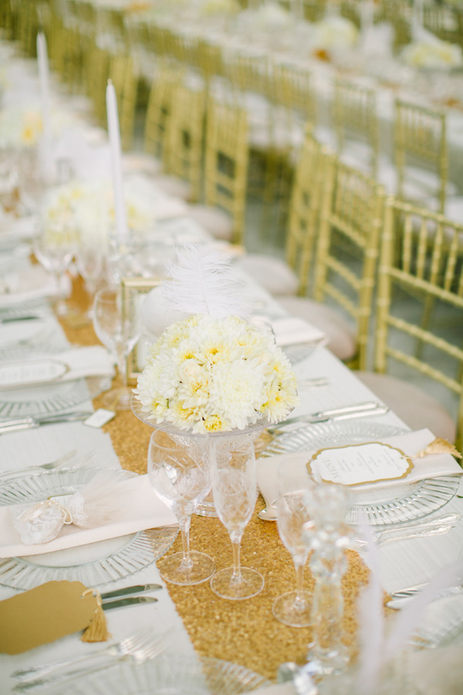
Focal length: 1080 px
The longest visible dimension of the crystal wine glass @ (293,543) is 0.6 ft.
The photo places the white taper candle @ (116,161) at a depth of 6.0 ft.
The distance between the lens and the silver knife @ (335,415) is 5.5 ft.
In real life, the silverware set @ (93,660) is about 0.6 ft long.
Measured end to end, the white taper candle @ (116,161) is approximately 0.9 ft.
